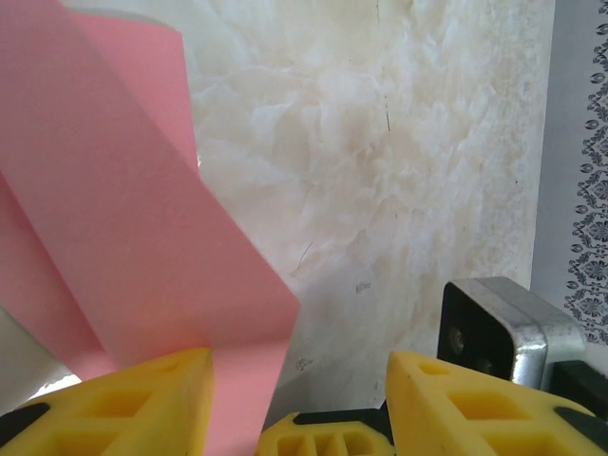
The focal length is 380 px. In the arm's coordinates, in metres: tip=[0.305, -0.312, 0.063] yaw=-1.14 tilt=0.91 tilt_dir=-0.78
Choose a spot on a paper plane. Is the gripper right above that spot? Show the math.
Paper plane: at (143, 218)
Going straight down, the gripper lands at: (264, 351)
Gap right in the image ~ -0.025 m
Gap up in the image ~ 0.038 m
Image right, in the arm's axes = (cos(yaw), sin(yaw)) = (cos(-1.14), sin(-1.14)) = (0.418, -0.909)
Image up, in the arm's axes = (-sin(yaw), cos(yaw)) = (0.909, 0.418)
Move = gap right * image right + gap up * image up = -0.025 * (0.418, -0.909) + 0.038 * (0.909, 0.418) = (0.024, 0.039) m
Target = tip + move = (0.305, -0.312) + (0.024, 0.039) = (0.329, -0.273) m
Length of the move = sqrt(0.024**2 + 0.039**2) = 0.046 m
Lined up (within 0.02 m)? 0.046 >= 0.02, so no
